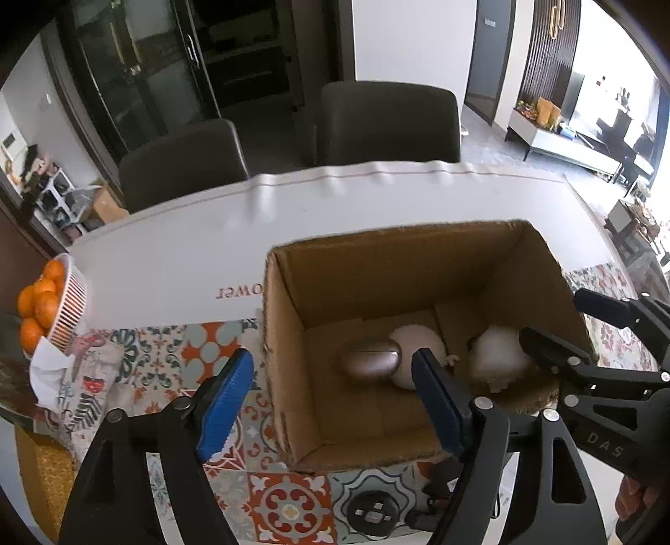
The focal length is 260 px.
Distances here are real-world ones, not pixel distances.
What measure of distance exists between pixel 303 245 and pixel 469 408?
14.8 centimetres

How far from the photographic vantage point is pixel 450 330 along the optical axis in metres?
0.28

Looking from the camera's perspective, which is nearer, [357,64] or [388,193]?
[388,193]

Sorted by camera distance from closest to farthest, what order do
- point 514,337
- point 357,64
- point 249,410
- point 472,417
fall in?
point 472,417 < point 514,337 < point 249,410 < point 357,64

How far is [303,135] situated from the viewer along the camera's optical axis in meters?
1.43

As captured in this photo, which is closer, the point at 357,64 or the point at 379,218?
the point at 379,218

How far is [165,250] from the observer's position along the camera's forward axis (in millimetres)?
397

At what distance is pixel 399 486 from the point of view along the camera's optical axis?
20.9 centimetres

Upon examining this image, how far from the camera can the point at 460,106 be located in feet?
3.38

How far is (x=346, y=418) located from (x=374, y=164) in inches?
17.18

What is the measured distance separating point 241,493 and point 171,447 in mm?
260

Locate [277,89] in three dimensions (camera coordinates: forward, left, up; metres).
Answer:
(2.329, 0.647, 2.295)

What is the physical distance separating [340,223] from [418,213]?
0.13 meters

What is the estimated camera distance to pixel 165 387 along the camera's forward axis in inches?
10.90

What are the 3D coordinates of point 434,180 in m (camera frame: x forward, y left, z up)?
(0.436, -0.194, 0.199)

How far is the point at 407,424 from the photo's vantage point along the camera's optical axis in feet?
0.78

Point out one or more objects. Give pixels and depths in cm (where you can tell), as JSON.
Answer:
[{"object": "metallic oval case", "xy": [370, 359], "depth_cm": 23.2}, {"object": "open cardboard box", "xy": [288, 334]}]

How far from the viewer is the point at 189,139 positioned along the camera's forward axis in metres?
0.43
